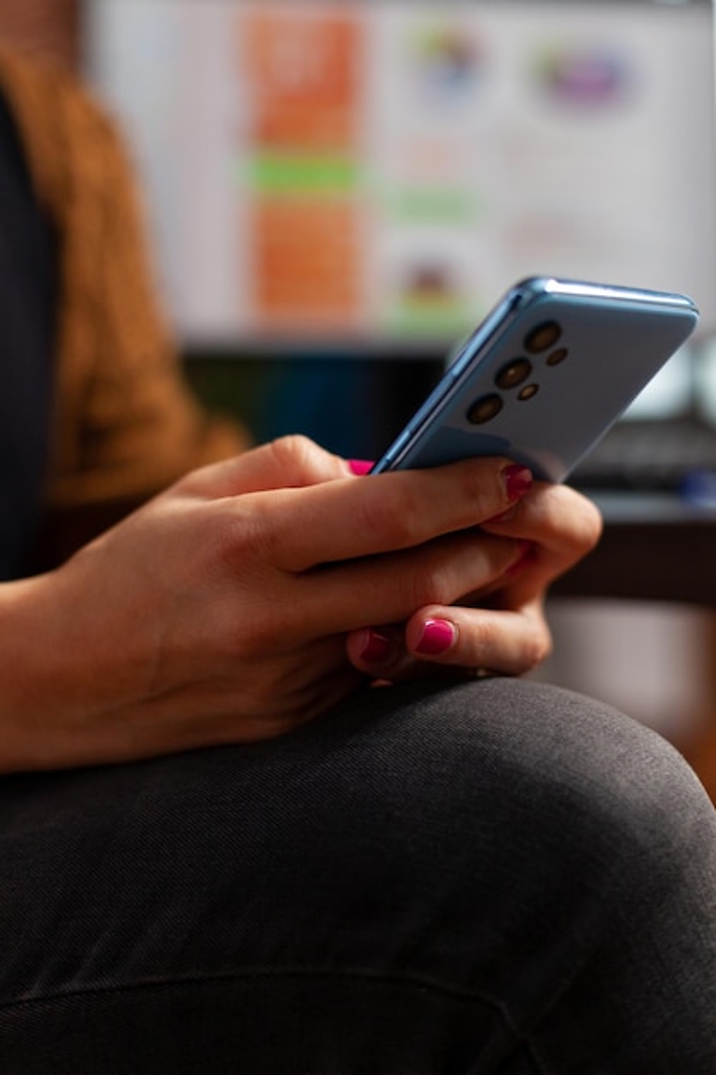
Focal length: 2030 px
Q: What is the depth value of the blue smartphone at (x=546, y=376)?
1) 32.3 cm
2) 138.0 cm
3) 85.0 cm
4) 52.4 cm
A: 4
